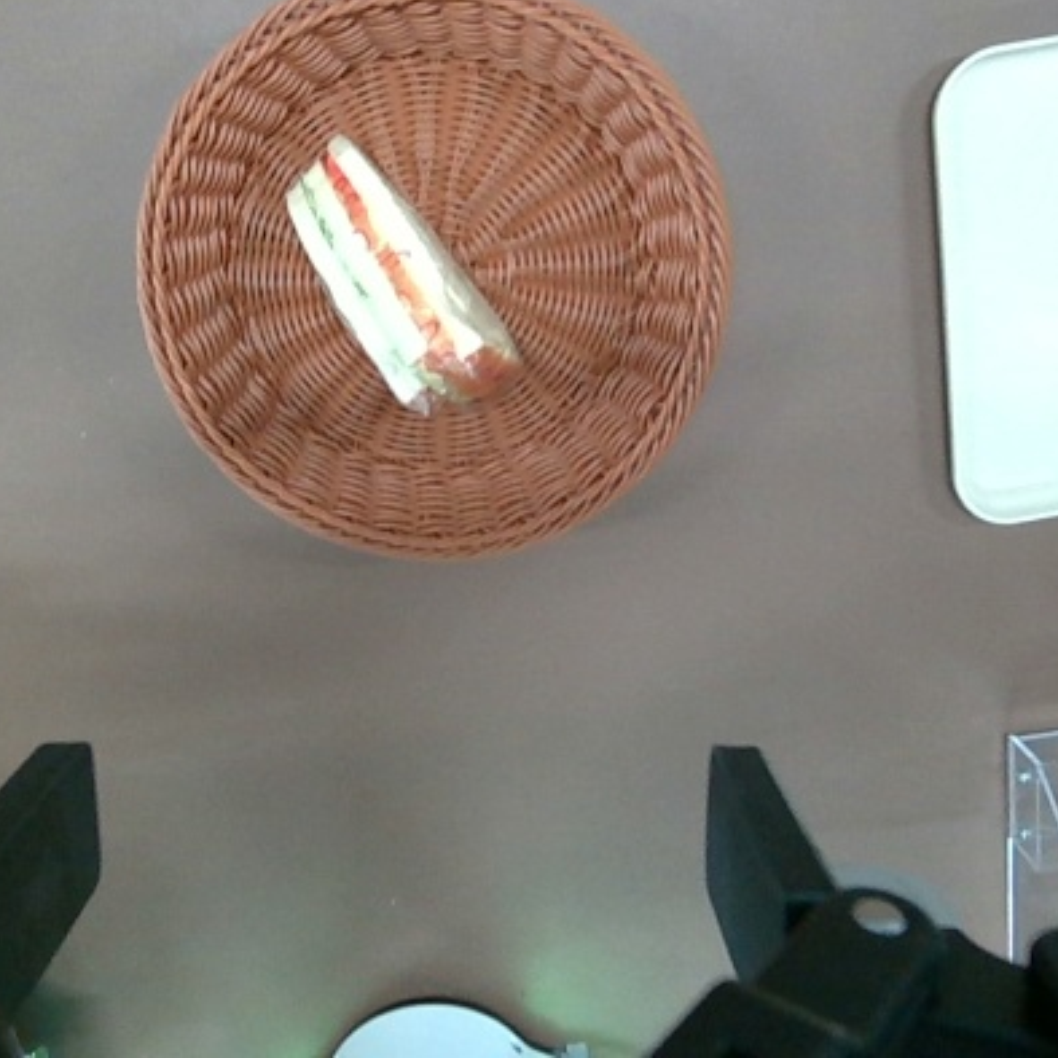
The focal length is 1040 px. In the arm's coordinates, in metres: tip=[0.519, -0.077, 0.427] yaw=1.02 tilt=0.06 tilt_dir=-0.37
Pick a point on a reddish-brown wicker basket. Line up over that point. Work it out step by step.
Reddish-brown wicker basket: at (538, 138)
Where the gripper would land: (449, 393)
Error right in the picture ≈ 0.045 m
Error up in the picture ≈ 0.113 m
Picture right, in the arm's axes = (cos(yaw), sin(yaw)) = (cos(1.02), sin(1.02)) = (0.523, 0.852)
Picture up, in the arm's axes = (-sin(yaw), cos(yaw)) = (-0.852, 0.523)
Move = error right · picture right + error up · picture up = 0.045 · (0.523, 0.852) + 0.113 · (-0.852, 0.523) = (-0.073, 0.097) m
New position = tip + move = (0.519, -0.077) + (-0.073, 0.097) = (0.446, 0.020) m
Distance to move = √((-0.073)² + 0.097²) = 0.121 m
Already lined up (within 0.02 m)? 0.121 ≥ 0.02, so no
